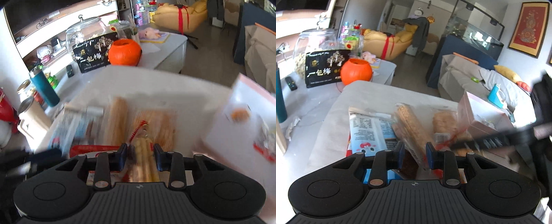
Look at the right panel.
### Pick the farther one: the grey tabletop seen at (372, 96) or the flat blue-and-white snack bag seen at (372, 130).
the grey tabletop

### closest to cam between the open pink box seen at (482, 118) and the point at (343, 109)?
the point at (343, 109)

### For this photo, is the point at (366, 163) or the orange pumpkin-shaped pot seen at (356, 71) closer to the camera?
the point at (366, 163)

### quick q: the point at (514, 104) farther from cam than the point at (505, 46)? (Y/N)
N

